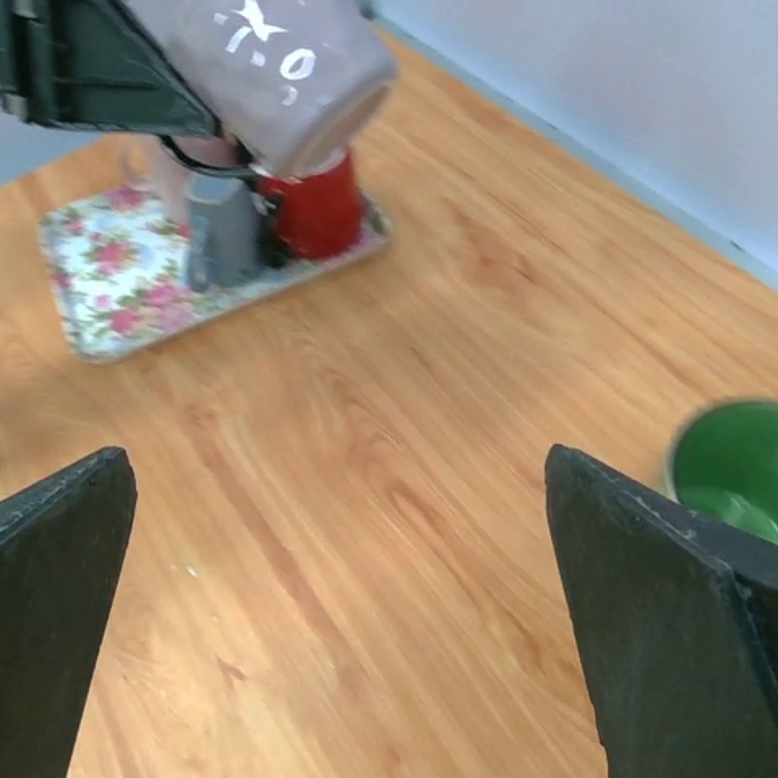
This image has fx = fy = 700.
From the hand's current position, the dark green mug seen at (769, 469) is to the right.
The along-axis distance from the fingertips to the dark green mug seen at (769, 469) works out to 13.4 cm.
